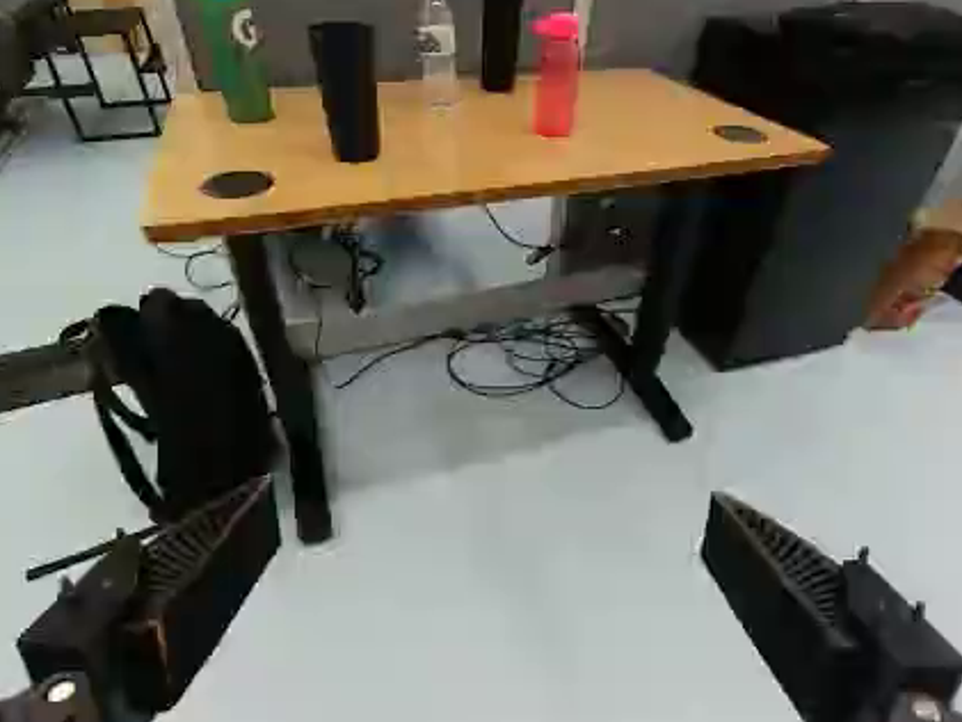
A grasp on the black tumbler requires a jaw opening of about 8 centimetres.
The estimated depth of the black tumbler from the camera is 80 centimetres.
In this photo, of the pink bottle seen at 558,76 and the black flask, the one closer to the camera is the pink bottle.
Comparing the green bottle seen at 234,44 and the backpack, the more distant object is the backpack.
